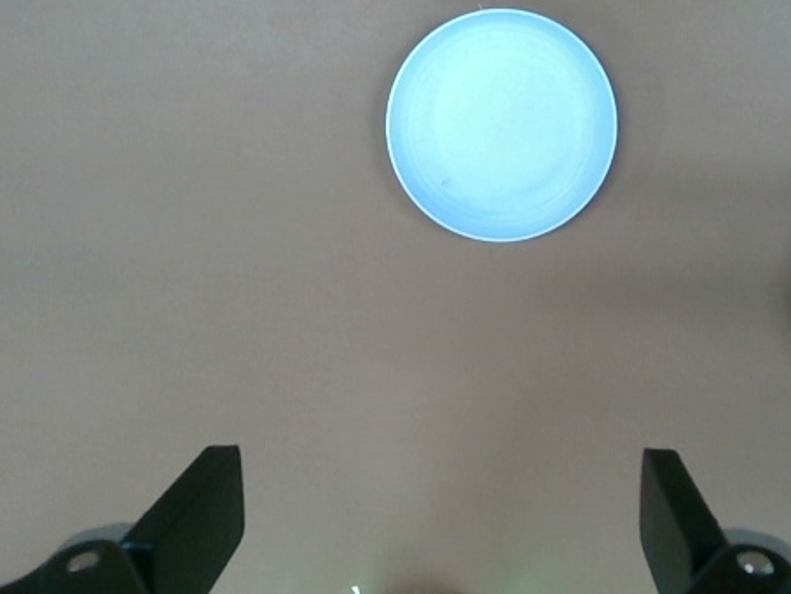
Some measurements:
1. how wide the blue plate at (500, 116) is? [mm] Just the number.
199
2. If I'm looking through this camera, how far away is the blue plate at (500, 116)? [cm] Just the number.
60.1
